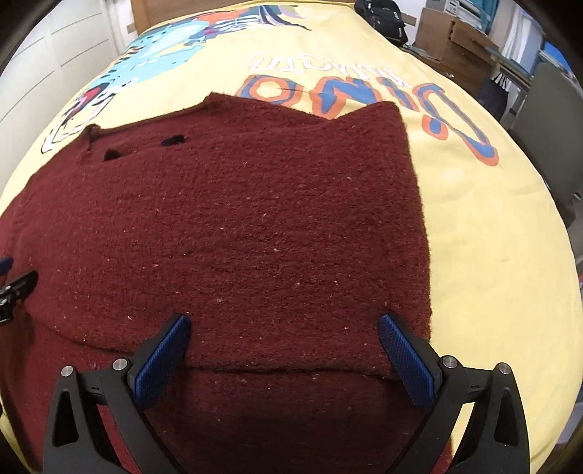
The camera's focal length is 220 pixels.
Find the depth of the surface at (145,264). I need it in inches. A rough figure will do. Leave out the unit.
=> 4
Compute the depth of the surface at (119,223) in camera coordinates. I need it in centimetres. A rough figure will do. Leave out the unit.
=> 12
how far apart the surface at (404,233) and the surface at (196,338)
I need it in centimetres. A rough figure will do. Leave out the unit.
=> 12
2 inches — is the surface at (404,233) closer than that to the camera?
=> No.
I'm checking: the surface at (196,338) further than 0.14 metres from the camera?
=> No.
